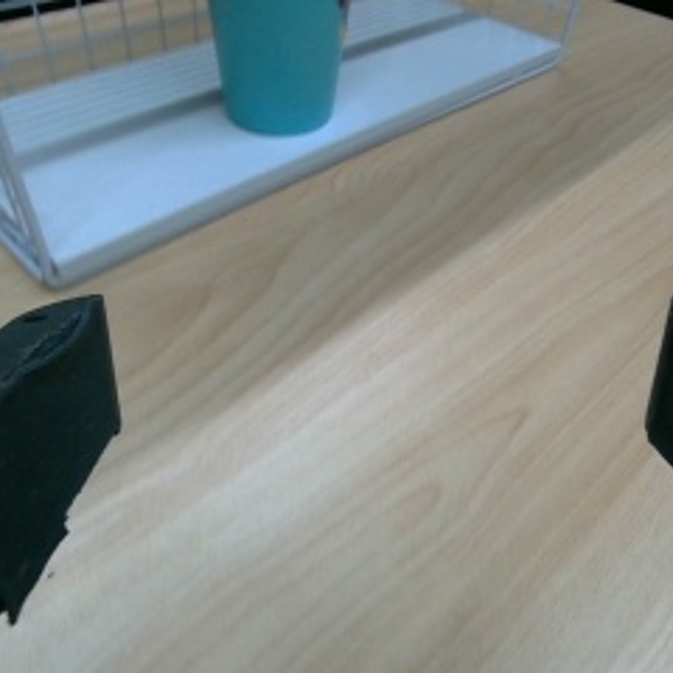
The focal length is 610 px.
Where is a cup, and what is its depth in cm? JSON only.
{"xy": [279, 65], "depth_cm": 29.2}
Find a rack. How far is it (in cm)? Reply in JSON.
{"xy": [166, 169], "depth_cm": 29.7}
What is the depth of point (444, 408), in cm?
22.4
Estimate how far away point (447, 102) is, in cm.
37.9
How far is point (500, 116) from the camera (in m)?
0.392
